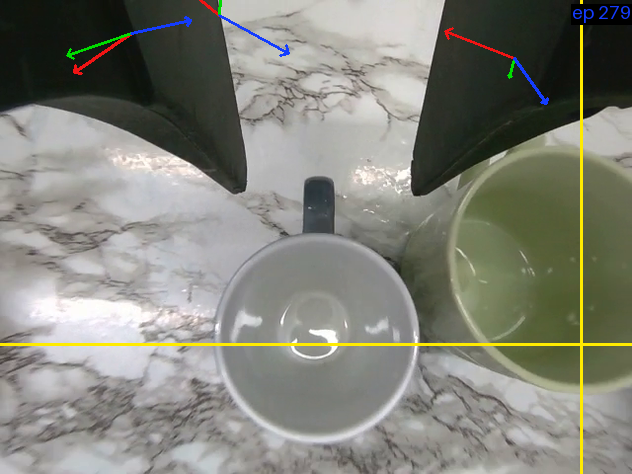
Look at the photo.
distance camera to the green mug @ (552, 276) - 199 mm
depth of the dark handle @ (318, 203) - 158 mm
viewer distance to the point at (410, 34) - 251 mm
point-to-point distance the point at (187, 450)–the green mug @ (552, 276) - 212 mm
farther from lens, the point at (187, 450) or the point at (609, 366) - The point at (187, 450)
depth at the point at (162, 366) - 209 mm
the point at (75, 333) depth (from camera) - 211 mm
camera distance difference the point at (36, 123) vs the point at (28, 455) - 35 mm
